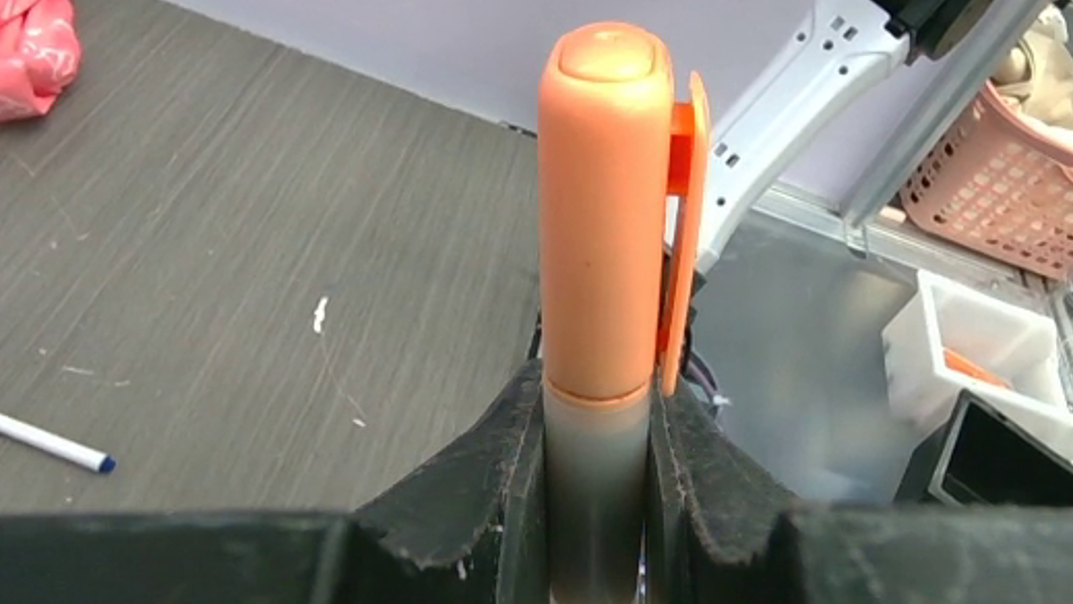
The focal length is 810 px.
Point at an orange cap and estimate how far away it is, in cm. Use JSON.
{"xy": [625, 147], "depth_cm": 8.3}
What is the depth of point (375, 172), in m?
0.688
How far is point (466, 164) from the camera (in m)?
0.736
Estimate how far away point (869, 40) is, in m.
0.485
